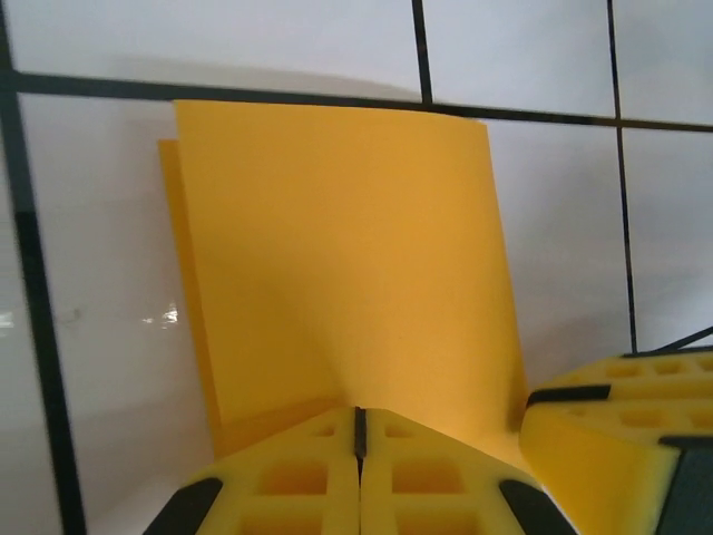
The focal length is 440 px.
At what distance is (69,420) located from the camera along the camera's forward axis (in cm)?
8.5

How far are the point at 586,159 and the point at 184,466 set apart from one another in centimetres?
16.8

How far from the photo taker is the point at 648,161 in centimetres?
19.0

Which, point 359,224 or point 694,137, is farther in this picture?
point 694,137

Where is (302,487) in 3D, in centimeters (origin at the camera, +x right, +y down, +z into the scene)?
(-0.9, 3.6, 7.2)

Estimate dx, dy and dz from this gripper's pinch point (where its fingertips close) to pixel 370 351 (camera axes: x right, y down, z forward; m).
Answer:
(0.002, -0.015, 0.012)

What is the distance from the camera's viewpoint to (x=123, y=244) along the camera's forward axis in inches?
3.53

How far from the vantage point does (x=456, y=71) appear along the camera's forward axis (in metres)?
0.134

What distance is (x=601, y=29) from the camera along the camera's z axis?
0.563 feet

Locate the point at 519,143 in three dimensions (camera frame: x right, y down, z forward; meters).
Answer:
(0.056, -0.043, 0.148)

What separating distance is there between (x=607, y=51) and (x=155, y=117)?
174 millimetres

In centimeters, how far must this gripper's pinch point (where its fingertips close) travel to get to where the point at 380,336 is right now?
2.3

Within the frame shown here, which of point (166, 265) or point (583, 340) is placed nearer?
point (166, 265)

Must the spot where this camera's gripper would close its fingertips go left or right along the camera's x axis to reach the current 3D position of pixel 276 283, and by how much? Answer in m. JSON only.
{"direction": "left", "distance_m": 0.018}

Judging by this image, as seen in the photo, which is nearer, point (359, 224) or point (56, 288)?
point (56, 288)

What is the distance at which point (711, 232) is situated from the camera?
218mm

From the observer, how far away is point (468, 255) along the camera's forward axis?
0.127 m

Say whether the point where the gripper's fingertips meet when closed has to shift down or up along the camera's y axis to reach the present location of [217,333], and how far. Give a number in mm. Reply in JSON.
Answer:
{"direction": "up", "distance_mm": 21}

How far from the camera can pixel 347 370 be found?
0.338 ft

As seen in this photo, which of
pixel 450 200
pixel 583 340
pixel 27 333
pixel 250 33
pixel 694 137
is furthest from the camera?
pixel 694 137

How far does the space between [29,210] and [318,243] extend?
0.185ft

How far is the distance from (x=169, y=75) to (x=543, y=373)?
0.145 meters

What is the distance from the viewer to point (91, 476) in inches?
3.43

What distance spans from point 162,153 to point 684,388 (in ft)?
0.462

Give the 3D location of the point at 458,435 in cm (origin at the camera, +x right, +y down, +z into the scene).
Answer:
(2.8, 4.4, 11.8)

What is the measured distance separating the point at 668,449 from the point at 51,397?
4.84 inches

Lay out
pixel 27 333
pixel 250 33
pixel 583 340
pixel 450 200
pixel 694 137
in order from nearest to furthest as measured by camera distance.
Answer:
pixel 27 333, pixel 250 33, pixel 450 200, pixel 583 340, pixel 694 137
